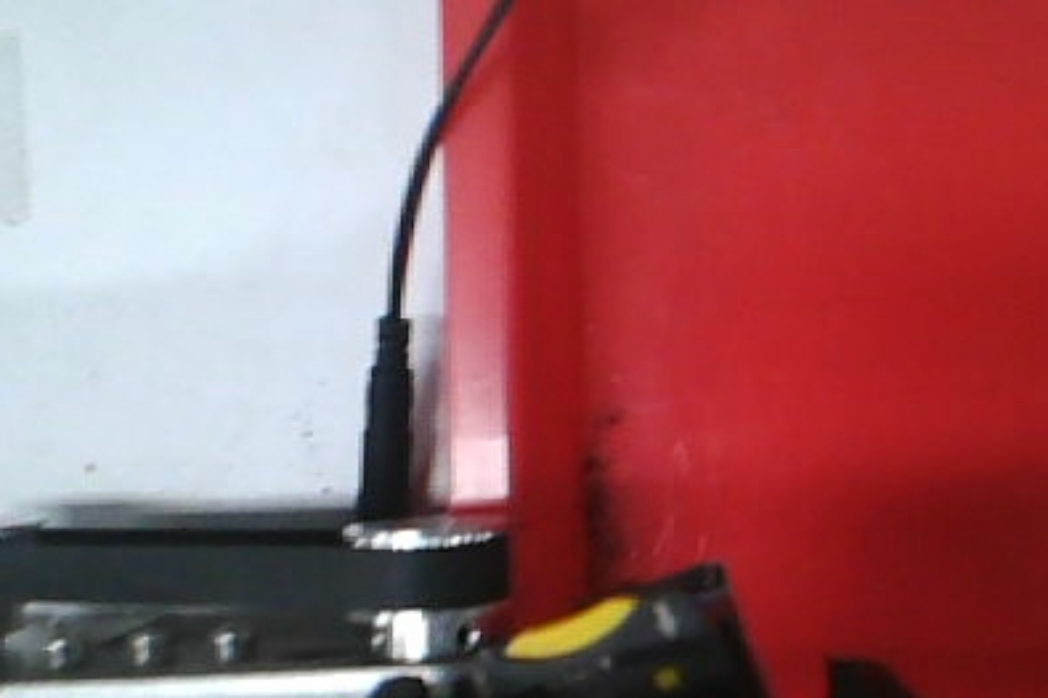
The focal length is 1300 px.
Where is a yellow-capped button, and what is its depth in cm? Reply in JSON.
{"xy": [545, 643], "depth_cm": 12.2}
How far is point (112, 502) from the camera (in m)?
0.28
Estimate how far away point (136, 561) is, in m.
0.22
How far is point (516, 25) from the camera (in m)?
0.24
